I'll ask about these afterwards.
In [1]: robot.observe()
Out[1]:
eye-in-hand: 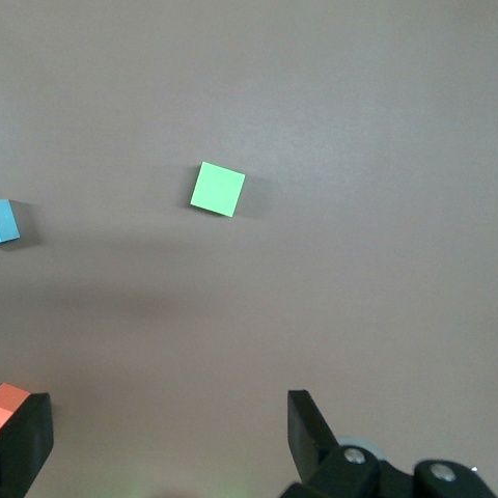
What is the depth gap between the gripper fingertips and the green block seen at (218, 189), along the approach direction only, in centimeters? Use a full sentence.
Depth-wise, along the approach, the green block seen at (218, 189) lies in front of the fingers by 39.7 cm.
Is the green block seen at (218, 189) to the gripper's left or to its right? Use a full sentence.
To bring the tool in line with the green block seen at (218, 189), nudge it right.
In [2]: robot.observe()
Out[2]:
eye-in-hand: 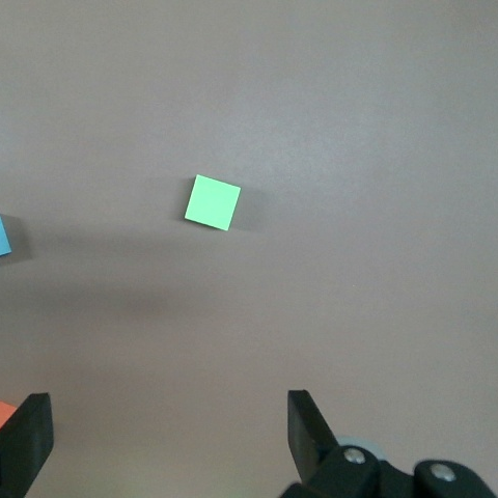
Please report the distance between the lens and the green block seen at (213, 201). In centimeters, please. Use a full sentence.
In this image, the depth of the green block seen at (213, 201) is roughly 53.3 cm.
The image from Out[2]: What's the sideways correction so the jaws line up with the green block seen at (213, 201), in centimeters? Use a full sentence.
Taken left-right from the claw, the green block seen at (213, 201) is located 3.5 cm to the right.
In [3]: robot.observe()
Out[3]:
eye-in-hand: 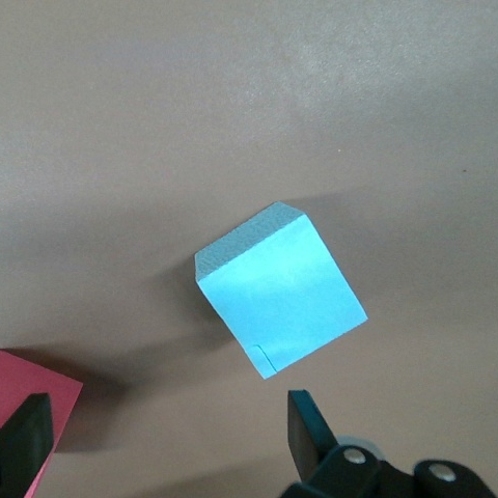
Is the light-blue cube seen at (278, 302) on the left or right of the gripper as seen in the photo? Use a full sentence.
To grasp the light-blue cube seen at (278, 302), the jaws have to slide right.
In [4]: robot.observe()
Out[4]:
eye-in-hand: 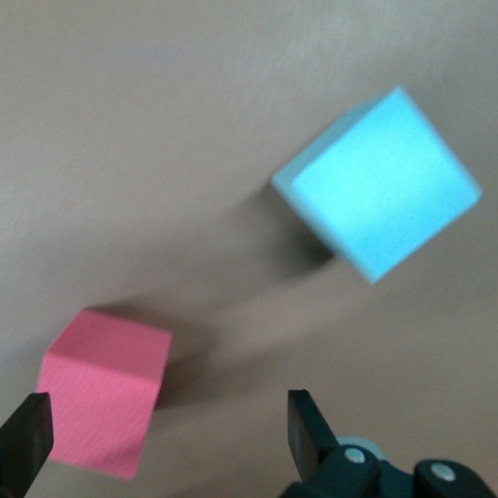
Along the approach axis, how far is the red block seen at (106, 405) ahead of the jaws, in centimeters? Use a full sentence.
Only counting the approach direction, the red block seen at (106, 405) is forward of the fingertip plane by 3.8 cm.
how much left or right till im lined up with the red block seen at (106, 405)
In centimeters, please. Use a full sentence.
In the left-right direction, the red block seen at (106, 405) is displaced from the claw by 3.5 cm to the left.
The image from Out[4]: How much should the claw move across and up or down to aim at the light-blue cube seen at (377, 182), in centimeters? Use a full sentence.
In its own frame, the gripper should go toward the light-blue cube seen at (377, 182) by 8.8 cm to the right and 8.8 cm up.
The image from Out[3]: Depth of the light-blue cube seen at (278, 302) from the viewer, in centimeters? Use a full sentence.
Measured from the camera, the light-blue cube seen at (278, 302) is 18.6 cm away.
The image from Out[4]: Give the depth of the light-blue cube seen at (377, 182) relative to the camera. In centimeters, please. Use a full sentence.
Relative to the camera, the light-blue cube seen at (377, 182) sits at a depth of 17.2 cm.
